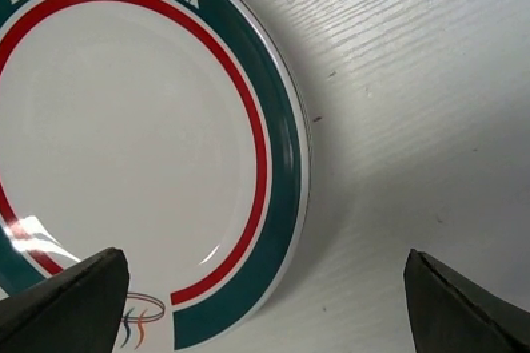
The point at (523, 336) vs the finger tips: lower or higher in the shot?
lower
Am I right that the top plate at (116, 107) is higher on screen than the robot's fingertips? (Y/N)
Y
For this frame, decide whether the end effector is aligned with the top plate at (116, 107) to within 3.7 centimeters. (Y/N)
N
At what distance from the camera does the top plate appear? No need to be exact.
26 centimeters
